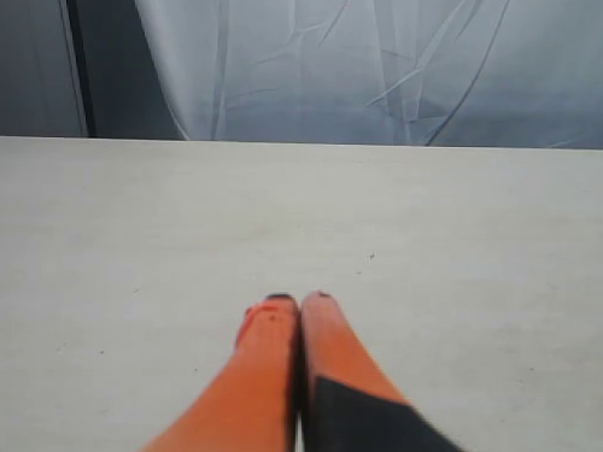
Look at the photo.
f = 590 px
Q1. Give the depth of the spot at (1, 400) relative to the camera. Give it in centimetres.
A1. The spot at (1, 400) is at a depth of 36.1 cm.

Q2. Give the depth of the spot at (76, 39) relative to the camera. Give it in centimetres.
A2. The spot at (76, 39) is at a depth of 97.5 cm.

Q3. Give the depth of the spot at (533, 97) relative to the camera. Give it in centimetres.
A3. The spot at (533, 97) is at a depth of 72.6 cm.

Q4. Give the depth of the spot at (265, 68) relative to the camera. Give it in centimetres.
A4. The spot at (265, 68) is at a depth of 72.1 cm.

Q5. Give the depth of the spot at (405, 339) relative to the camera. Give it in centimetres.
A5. The spot at (405, 339) is at a depth of 41.3 cm.

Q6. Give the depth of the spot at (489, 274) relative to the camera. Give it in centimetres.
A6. The spot at (489, 274) is at a depth of 48.0 cm.

